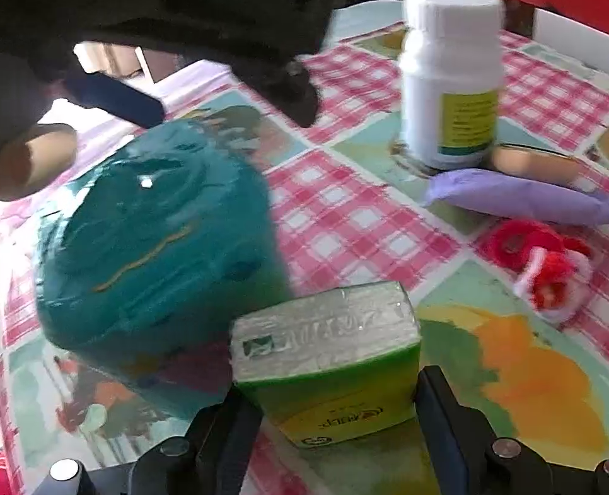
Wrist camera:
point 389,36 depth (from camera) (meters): 0.364
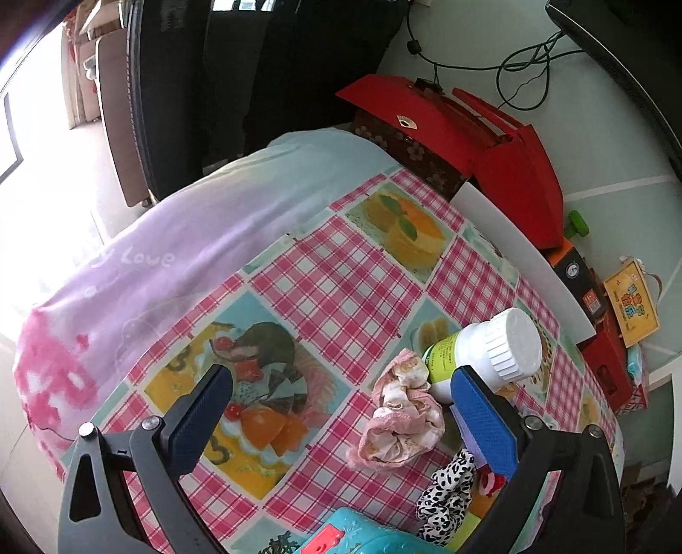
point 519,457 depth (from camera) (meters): 0.051
